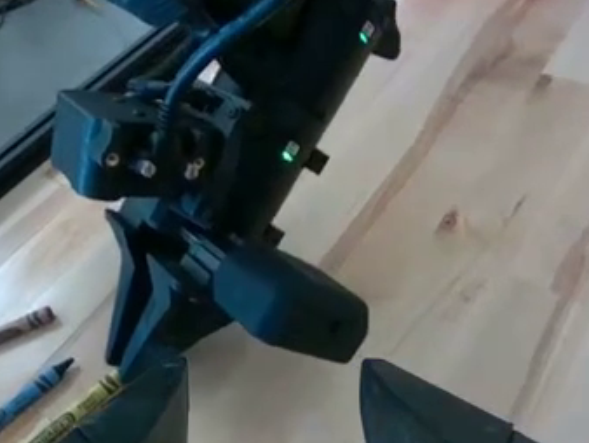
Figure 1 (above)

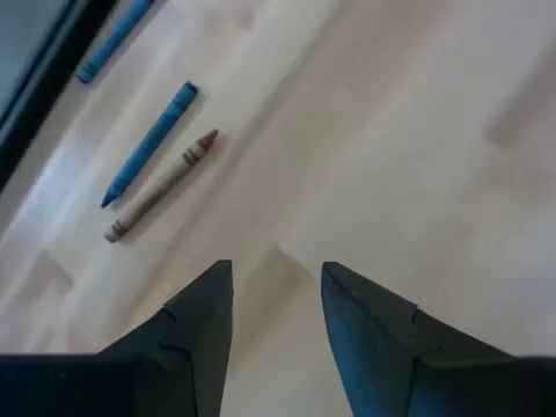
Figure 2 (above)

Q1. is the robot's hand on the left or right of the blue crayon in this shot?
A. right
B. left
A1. A

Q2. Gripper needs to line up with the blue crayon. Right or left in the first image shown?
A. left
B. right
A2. A

